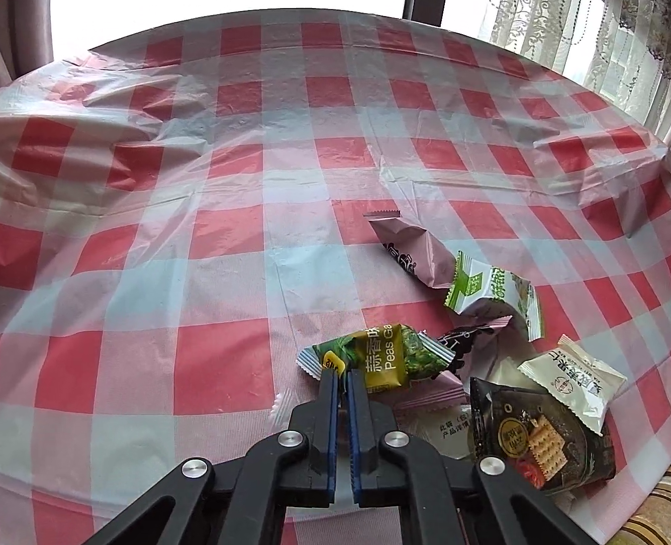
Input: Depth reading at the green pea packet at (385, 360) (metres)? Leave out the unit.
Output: 0.131
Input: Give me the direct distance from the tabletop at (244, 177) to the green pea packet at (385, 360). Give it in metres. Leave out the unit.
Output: 0.225
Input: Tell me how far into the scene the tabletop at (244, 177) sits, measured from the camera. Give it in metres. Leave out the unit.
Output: 0.278
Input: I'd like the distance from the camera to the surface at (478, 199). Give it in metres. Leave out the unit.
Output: 0.289
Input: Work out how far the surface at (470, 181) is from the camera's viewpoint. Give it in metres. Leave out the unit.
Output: 0.308
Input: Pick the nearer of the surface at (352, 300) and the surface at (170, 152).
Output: surface at (352, 300)
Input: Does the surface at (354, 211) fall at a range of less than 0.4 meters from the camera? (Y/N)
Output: Y
